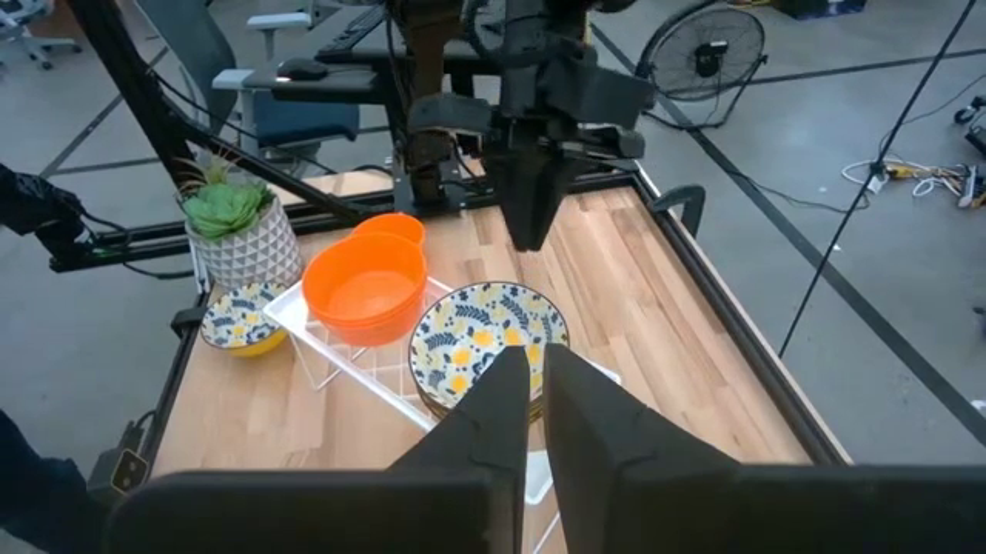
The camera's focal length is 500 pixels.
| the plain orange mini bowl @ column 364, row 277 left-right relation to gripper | Left |
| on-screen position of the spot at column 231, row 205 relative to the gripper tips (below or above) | Above |
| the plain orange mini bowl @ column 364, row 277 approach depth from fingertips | 40 centimeters |
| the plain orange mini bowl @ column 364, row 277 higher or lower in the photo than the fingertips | Higher |
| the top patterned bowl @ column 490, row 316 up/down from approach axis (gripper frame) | Down 13 centimeters |
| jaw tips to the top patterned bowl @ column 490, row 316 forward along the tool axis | 30 centimeters |
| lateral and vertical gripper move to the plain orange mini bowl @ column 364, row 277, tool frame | Left 14 centimeters, down 13 centimeters |
